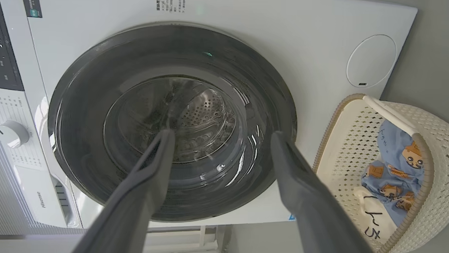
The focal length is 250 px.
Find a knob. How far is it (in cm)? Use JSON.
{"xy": [11, 134], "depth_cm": 44.9}
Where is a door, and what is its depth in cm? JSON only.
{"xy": [85, 82], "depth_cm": 38.7}
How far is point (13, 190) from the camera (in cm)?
151.2
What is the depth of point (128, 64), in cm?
38.6
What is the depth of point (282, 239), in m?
1.01
